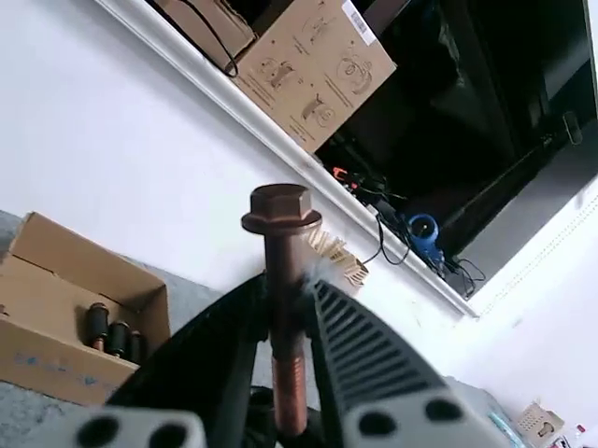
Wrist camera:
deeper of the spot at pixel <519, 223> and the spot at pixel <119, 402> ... spot at pixel <519, 223>
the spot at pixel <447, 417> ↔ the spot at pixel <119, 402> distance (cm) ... 6
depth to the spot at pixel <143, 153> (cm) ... 50
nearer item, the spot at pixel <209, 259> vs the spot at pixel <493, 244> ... spot at pixel <209, 259>
